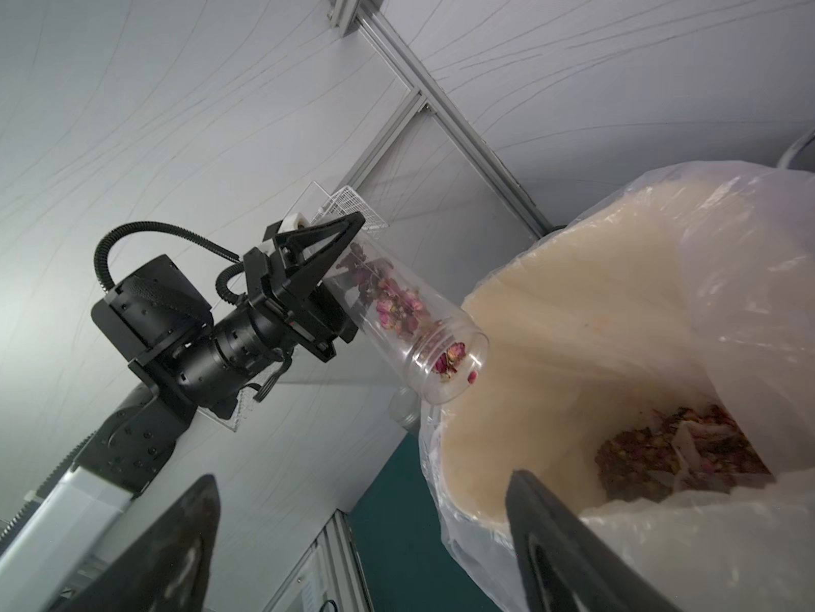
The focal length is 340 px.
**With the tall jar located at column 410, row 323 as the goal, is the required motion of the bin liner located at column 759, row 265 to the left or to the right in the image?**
left

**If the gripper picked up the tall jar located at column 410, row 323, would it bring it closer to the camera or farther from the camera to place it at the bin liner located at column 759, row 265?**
closer

